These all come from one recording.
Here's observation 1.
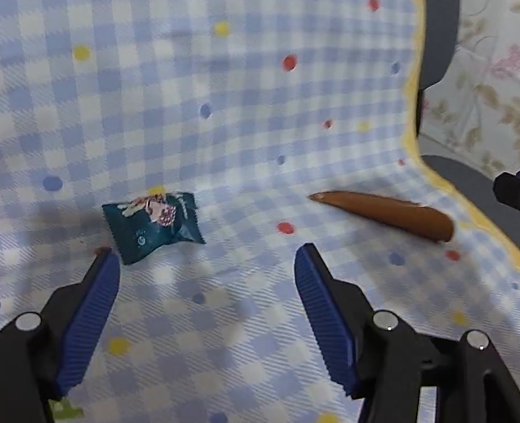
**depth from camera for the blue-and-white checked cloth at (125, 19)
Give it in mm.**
180 millimetres

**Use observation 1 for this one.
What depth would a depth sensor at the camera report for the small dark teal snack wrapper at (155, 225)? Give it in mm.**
258 millimetres

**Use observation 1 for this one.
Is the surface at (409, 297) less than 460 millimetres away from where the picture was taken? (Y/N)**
Y

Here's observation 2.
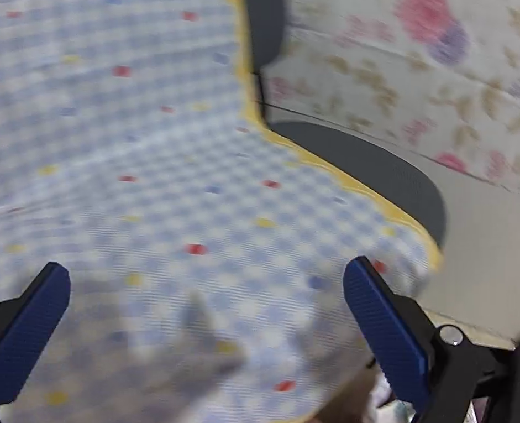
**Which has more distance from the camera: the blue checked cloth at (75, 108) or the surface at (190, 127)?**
the surface at (190, 127)

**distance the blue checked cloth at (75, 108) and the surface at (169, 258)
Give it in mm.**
238 millimetres

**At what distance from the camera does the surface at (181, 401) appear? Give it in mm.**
197 millimetres

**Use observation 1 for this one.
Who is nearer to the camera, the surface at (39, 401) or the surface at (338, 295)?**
the surface at (39, 401)

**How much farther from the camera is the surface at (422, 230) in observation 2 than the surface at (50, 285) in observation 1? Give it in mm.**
161 millimetres

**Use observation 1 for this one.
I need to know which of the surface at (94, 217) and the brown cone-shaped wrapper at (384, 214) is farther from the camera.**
the brown cone-shaped wrapper at (384, 214)

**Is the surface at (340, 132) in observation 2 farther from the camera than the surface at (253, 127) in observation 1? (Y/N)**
Y

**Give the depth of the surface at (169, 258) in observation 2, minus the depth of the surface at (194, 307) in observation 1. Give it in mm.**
69 millimetres

